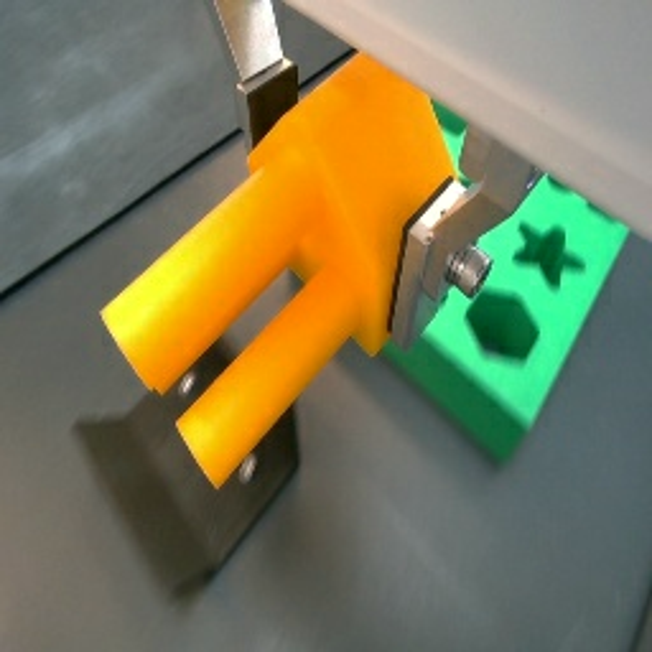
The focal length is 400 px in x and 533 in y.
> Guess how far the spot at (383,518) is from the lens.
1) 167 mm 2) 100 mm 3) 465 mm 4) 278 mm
4
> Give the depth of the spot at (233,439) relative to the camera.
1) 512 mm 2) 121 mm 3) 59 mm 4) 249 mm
2
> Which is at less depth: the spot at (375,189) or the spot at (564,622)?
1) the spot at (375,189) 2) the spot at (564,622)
1
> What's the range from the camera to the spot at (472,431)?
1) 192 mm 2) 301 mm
2
